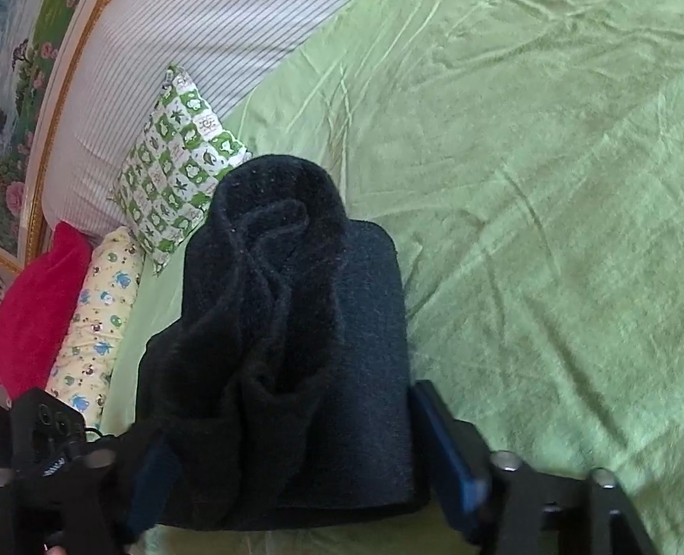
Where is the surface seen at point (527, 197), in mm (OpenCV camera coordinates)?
(75, -32, 133)

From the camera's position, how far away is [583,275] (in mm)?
98

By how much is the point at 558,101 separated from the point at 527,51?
5.9 cm

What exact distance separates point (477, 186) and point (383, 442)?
0.398 ft

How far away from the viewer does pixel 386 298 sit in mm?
135

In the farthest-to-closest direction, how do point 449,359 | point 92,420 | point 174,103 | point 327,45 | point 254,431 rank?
point 92,420 > point 174,103 > point 327,45 > point 449,359 > point 254,431

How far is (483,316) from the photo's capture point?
124 mm

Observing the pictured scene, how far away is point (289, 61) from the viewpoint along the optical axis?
48.2 cm

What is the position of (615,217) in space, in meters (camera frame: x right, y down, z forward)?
(0.090, -0.020, 0.096)

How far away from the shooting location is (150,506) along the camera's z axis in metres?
0.069

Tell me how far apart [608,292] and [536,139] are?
0.087 m

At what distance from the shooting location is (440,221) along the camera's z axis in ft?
0.567

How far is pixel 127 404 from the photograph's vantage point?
0.493 meters

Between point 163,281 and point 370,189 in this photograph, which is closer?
point 370,189

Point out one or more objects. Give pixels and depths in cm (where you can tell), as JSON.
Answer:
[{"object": "green bedsheet", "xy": [577, 229], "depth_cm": 10.7}, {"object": "frog-print pillow", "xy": [179, 162], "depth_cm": 54.1}, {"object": "folded black pants", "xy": [306, 368]}]

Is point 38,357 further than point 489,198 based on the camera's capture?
Yes

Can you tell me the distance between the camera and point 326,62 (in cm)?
44.7

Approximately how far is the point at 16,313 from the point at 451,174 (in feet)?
2.928
